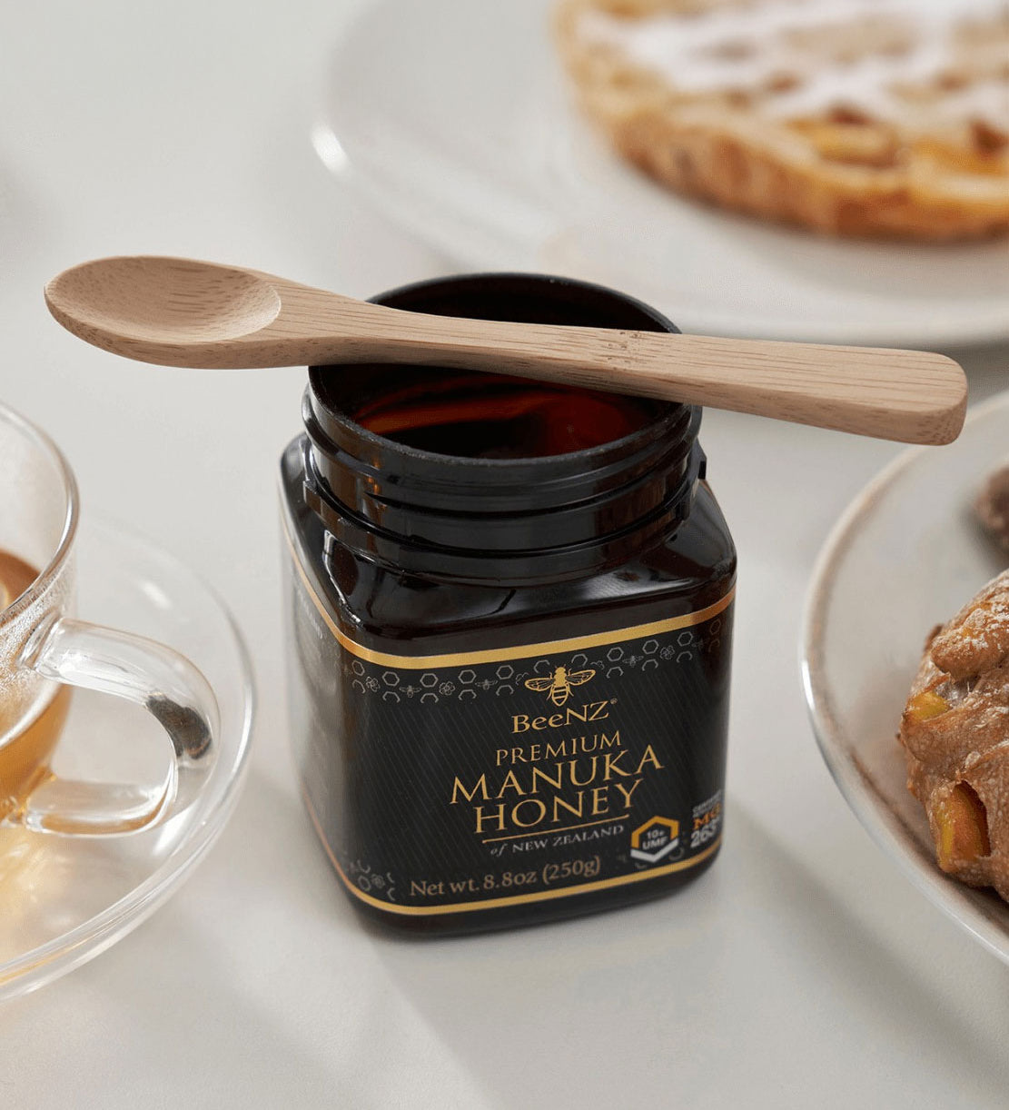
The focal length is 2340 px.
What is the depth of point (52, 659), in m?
0.372
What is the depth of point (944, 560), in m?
0.442
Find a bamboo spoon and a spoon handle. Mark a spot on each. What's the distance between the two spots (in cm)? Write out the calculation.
Bamboo spoon: at (565, 356), depth ≈ 35.1 cm
Spoon handle: at (706, 371), depth ≈ 34.9 cm
Difference across the image ≈ 2.1 cm
Depth difference = 35.1 - 34.9 = 0.2 cm
Total distance = √(difference across the image² + depth difference²) = √(2.1² + 0.2²) = 2.1 cm
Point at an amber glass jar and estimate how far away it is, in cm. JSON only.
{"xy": [508, 629], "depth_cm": 35.3}
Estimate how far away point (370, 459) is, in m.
0.346
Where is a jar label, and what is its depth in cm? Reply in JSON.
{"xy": [512, 759], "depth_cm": 36.8}
